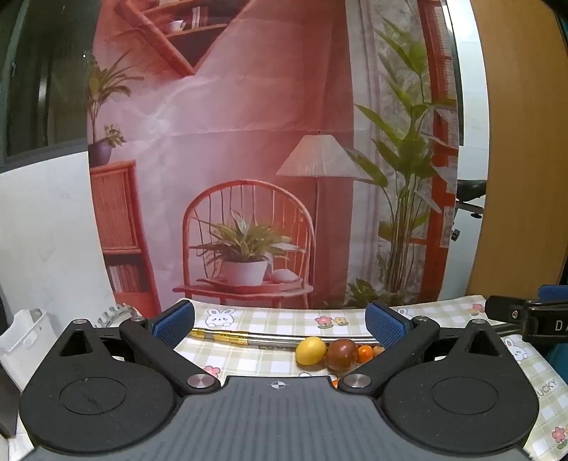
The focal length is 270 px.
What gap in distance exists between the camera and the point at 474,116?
3.062ft

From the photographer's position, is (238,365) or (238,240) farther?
(238,240)

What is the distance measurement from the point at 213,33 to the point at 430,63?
681mm

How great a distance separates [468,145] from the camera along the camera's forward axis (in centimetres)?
100.6

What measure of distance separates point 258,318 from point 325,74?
688mm

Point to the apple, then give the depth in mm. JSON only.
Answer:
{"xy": [342, 355], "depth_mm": 436}

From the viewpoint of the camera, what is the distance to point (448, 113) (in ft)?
2.14

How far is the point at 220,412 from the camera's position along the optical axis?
1.93 inches

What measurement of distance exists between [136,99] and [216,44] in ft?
0.98

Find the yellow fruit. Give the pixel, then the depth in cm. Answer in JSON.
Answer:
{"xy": [311, 350], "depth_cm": 45.8}

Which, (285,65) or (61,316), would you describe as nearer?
(285,65)

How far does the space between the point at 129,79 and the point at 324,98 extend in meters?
0.62

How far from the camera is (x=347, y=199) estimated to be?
0.75 m

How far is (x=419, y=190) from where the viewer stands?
740mm

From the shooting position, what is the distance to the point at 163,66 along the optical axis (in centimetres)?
62.0

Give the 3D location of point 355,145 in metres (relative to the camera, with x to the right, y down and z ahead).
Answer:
(0.221, -0.269, 0.701)

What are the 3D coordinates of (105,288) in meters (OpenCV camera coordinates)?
(-0.943, 0.268, 1.201)

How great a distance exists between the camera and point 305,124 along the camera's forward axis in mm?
683

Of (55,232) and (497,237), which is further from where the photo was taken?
(55,232)
